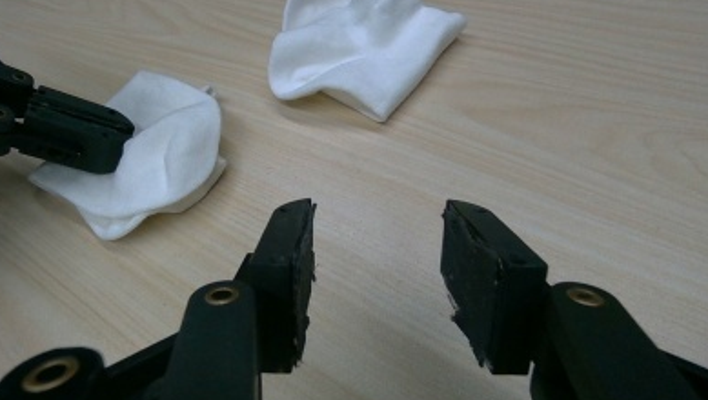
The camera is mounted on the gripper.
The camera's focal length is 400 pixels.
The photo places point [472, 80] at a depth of 8.1in.
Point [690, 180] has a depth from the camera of 6.3in.
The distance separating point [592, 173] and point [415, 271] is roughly 3.4in.
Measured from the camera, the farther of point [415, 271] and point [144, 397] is point [415, 271].
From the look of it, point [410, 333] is 5.4in from the camera.
